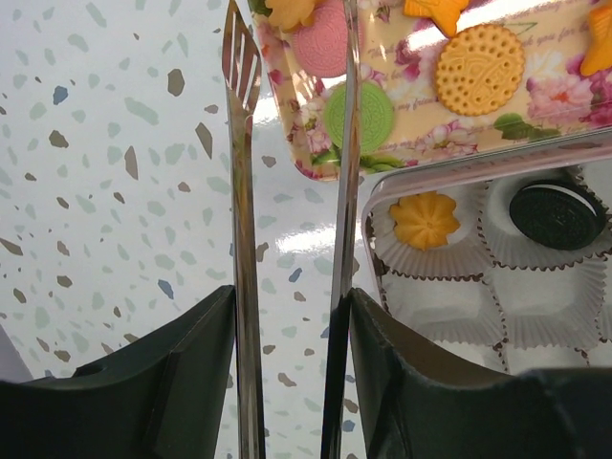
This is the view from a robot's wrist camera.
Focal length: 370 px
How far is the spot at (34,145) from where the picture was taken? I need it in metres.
approx. 0.33 metres
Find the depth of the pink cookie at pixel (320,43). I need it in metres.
approx. 0.23 metres
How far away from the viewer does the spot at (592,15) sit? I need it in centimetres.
approx. 18 centimetres
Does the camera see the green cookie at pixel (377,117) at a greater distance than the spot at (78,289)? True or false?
false
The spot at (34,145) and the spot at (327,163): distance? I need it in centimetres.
approx. 27 centimetres
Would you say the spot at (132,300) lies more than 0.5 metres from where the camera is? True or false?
false
